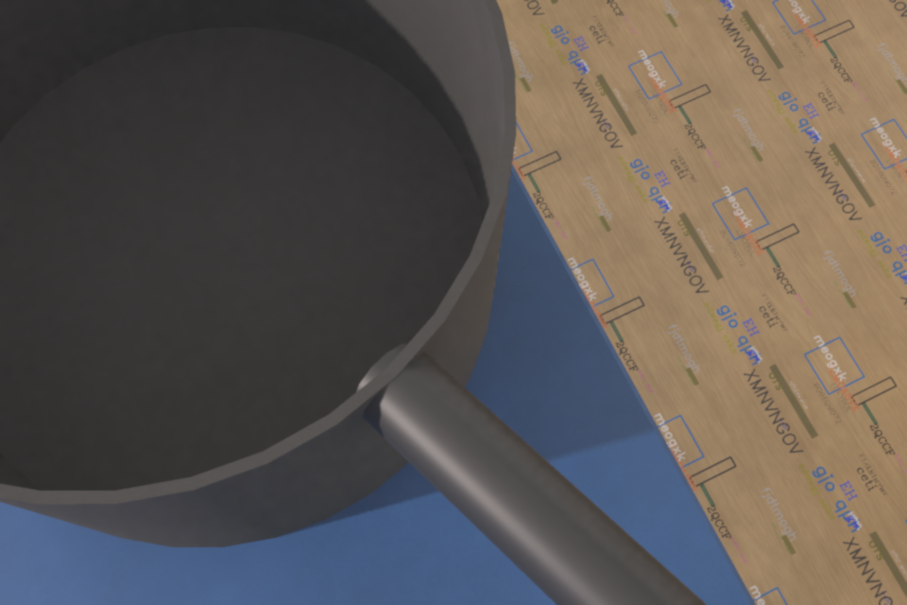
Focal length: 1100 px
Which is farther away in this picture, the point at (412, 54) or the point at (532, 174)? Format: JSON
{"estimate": "point at (532, 174)"}

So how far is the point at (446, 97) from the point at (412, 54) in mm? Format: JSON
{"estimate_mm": 19}

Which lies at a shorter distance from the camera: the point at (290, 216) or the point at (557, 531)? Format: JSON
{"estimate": "point at (557, 531)"}

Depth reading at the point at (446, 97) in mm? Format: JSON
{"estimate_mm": 374}

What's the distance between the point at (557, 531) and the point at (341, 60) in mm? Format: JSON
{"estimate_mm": 231}

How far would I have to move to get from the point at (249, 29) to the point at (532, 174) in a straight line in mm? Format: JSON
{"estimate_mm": 702}

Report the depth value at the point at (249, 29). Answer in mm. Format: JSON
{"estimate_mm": 412}

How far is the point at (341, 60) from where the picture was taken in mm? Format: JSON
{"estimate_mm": 408}

